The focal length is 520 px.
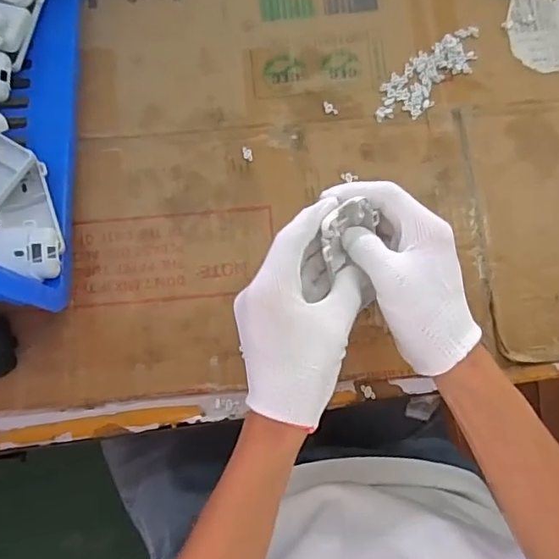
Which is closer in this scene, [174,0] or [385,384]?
[385,384]

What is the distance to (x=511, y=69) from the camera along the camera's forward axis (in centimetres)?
48.4

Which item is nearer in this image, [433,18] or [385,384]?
[385,384]

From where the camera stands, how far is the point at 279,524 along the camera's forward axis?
0.46 m

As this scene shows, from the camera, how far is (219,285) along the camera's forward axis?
0.45 metres

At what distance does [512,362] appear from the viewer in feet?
1.44

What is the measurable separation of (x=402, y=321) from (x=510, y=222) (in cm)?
18.6

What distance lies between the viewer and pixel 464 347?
1.089 ft

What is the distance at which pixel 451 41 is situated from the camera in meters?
0.49

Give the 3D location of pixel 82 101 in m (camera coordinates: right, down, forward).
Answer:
(-0.183, -0.166, 0.481)

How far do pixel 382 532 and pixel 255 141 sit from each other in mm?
361

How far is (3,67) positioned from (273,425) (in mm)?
367

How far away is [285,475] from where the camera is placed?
1.128 feet

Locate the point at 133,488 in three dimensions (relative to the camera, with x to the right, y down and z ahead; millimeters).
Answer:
(-158, 226, 568)

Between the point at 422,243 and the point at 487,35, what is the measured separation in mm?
276

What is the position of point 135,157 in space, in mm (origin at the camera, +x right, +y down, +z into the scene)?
(-130, -111, 470)

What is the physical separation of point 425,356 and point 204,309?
0.634 feet

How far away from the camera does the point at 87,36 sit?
0.49m

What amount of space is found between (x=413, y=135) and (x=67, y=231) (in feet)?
1.04

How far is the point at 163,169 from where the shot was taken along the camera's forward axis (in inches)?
18.43

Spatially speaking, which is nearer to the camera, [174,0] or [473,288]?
[473,288]
